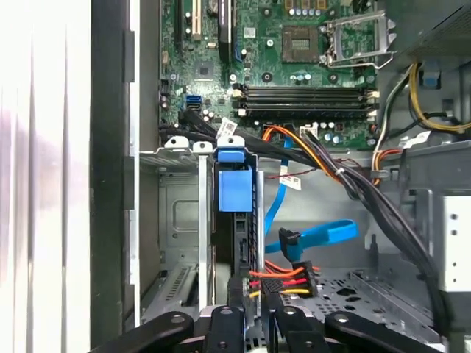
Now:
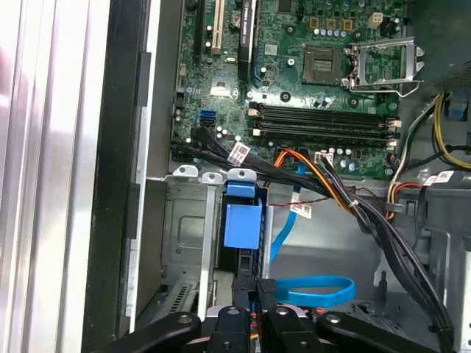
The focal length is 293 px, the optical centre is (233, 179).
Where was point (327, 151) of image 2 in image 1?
[311, 126]
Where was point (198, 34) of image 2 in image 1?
[177, 22]
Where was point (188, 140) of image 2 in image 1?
[176, 125]
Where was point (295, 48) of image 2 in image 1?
[273, 30]
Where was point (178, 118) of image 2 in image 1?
[164, 105]
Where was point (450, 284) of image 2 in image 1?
[434, 236]
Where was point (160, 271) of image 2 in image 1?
[159, 256]
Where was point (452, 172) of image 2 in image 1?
[430, 132]
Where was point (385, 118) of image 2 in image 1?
[364, 90]
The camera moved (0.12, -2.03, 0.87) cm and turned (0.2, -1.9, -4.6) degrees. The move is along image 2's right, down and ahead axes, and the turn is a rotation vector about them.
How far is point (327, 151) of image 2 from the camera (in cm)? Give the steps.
Same point in image 1: (311, 126)
Lens distortion: small
Without the rotation = (311, 126) rotated by (-0.2, 1.9, 4.6) degrees = (325, 133)
Disparity in y = 133 - 151 = -18 px
Pixels from centre = 133 - 179 = -46 px
Depth = (focal length * move down - pixels from centre * move ahead) / disparity = (293 * (-2.03) - (-46) * 0.87) / (-18) = (-594.79 - (-40.02)) / (-18) = -554.77 / (-18) = 30.8 cm
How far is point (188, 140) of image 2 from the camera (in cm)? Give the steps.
Same point in image 1: (176, 125)
Lens distortion: small
Without the rotation = (176, 125) rotated by (-0.2, 1.9, 4.6) degrees = (190, 122)
Disparity in y = 122 - 140 = -18 px
Pixels from centre = 122 - 179 = -57 px
Depth = (focal length * move down - pixels from centre * move ahead) / disparity = (293 * (-2.03) - (-57) * 0.87) / (-18) = (-594.79 - (-49.59)) / (-18) = -545.2 / (-18) = 30.3 cm
